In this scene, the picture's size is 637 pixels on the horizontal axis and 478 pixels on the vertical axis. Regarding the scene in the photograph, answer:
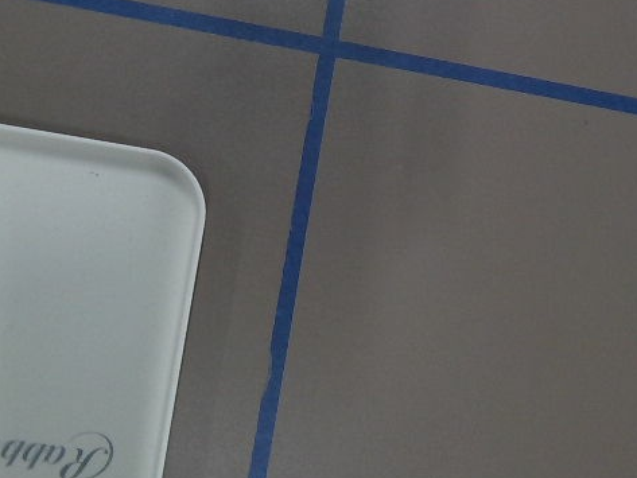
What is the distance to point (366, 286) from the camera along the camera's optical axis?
0.368 meters

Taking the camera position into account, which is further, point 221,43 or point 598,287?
point 598,287

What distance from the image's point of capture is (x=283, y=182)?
36.2cm

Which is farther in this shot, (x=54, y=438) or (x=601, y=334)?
(x=601, y=334)

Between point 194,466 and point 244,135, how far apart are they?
0.628 ft

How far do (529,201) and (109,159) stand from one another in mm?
250

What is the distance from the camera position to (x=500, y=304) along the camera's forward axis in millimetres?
378

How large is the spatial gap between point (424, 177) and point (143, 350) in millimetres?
192

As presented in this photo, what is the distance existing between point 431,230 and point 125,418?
206 millimetres

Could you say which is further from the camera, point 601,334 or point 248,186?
point 601,334

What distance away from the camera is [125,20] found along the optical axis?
1.157 ft

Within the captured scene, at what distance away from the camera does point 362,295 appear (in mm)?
367

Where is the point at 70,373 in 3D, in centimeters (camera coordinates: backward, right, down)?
(-34.4, -13.8, 7.5)

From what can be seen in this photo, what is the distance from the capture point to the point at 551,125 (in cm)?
38.4

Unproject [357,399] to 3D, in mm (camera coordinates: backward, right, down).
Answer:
(-366, 23, 94)

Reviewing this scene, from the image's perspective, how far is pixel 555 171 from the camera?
38.4 cm

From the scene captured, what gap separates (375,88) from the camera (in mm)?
370

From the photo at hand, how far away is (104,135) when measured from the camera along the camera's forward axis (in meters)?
0.350

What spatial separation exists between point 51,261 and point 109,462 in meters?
0.117

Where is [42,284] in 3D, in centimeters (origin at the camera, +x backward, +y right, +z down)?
(-34.3, -15.4, 2.6)

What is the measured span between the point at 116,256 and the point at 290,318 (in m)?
0.105
